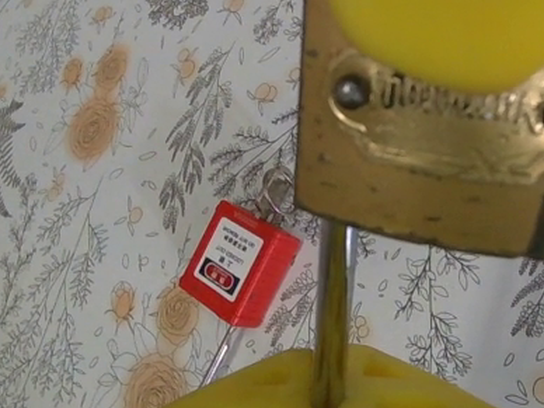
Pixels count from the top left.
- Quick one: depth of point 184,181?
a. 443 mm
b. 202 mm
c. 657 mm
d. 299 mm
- d
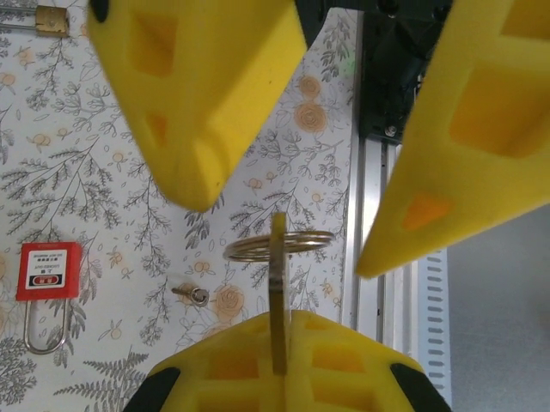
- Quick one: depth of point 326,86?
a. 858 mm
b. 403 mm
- b
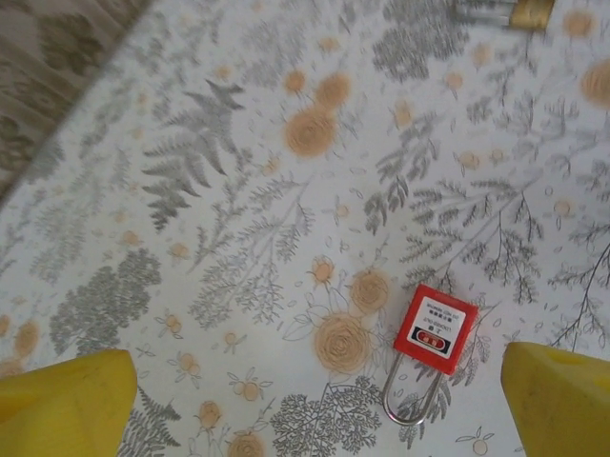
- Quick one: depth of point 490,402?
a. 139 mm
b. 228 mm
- b
